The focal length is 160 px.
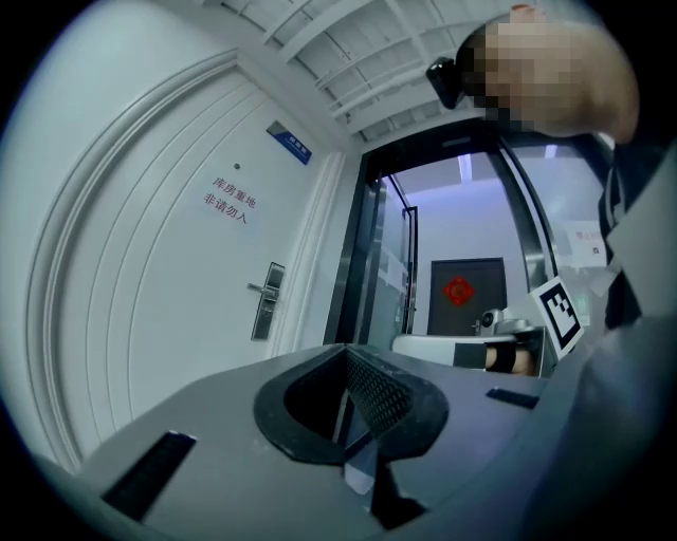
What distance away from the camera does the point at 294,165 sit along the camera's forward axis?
762 mm

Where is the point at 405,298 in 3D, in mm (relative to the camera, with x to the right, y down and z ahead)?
(607, 285, 1406)

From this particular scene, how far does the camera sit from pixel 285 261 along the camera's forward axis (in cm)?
71.4

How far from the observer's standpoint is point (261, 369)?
0.072m

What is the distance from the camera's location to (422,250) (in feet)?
11.589

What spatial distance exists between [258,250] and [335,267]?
45.3 cm

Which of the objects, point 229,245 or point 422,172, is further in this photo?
point 422,172

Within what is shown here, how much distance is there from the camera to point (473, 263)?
277.8 cm

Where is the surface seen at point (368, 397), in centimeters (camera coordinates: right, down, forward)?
(1.7, 7.7, 7.9)

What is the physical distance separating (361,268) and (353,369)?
0.908m

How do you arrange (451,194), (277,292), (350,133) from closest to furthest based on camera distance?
(277,292), (350,133), (451,194)

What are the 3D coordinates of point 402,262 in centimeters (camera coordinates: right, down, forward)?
(56.5, -4.9, 139.2)

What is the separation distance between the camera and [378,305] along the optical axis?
0.962 m

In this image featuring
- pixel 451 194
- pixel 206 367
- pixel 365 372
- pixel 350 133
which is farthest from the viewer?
pixel 451 194

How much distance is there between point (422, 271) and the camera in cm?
337.8

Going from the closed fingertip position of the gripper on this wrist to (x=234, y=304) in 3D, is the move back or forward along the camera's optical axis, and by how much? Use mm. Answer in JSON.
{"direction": "forward", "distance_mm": 417}

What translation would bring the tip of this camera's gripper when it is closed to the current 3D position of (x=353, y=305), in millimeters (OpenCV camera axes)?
(66, 153, 738)

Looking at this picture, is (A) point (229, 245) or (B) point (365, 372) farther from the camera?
(A) point (229, 245)

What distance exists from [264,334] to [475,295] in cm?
354.4

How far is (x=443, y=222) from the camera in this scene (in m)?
3.443

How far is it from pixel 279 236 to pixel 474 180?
200.96 inches

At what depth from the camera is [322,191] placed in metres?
0.869

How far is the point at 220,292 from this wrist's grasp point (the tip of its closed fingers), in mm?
580

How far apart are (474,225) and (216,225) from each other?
4432 mm

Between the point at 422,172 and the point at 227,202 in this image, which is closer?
the point at 227,202

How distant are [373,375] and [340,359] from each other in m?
0.027

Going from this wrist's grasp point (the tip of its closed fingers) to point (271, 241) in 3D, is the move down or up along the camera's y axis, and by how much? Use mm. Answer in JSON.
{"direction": "up", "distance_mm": 170}
